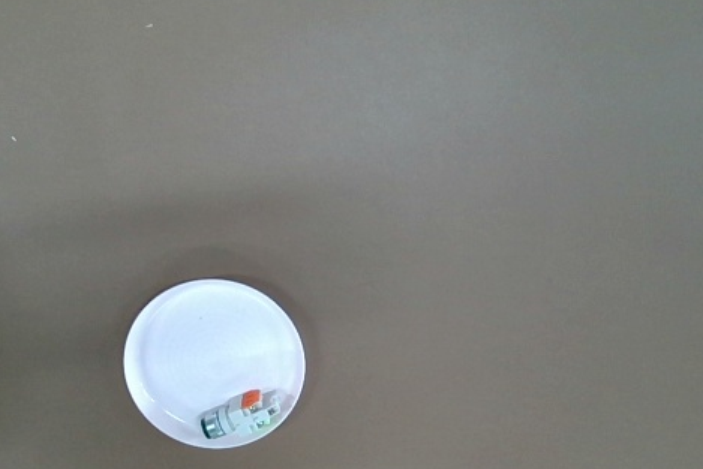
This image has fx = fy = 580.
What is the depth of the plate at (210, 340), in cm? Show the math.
Real size ≈ 18.4 cm
Edges: (125, 364), (305, 364)
Apparent size = 305 - 125 = 180 px
Depth = focal length × real size / apparent size = 580 × 18.4 / 180 = 59.3 cm
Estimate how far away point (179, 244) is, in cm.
58.0
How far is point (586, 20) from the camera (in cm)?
53.7
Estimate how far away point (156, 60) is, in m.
0.536
